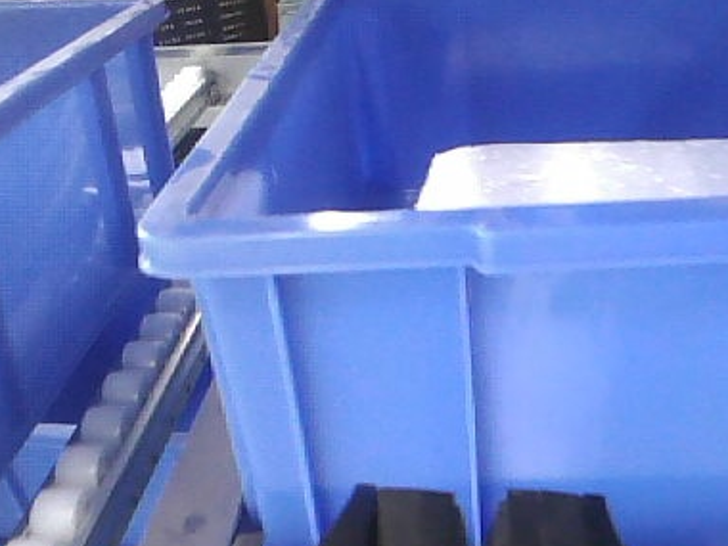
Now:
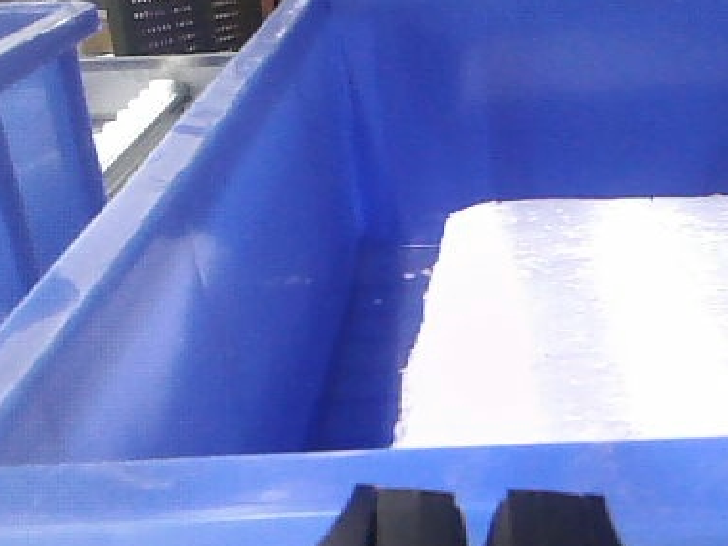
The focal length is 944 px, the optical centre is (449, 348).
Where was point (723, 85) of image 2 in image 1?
[649, 60]
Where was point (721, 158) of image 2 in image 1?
[650, 118]
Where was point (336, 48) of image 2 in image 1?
[349, 31]
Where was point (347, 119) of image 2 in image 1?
[358, 87]
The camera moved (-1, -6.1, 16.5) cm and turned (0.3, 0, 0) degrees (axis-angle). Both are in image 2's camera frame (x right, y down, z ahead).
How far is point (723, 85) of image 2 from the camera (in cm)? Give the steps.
In image 1: (649, 60)
Lens distortion: small
Corrected for the turn = (649, 60) rotated by (-0.3, 0, 0) degrees = (649, 65)
Parallax in x = 649 - 723 = -74 px
Pixels from centre = 649 - 449 = 200 px
Depth = (focal length * move right - pixels from centre * move ahead) / parallax = (944 * (-1) - 200 * 16.5) / (-74) = (-944 - 3300) / (-74) = -4244 / (-74) = 57.4 cm
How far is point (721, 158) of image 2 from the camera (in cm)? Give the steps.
In image 1: (650, 118)
Lens distortion: small
Corrected for the turn = (650, 118) rotated by (-0.3, 0, 0) degrees = (650, 123)
Parallax in x = 650 - 721 = -71 px
Pixels from centre = 650 - 449 = 201 px
Depth = (focal length * move right - pixels from centre * move ahead) / parallax = (944 * (-1) - 201 * 16.5) / (-71) = (-944 - 3316.5) / (-71) = -4260.5 / (-71) = 60.0 cm
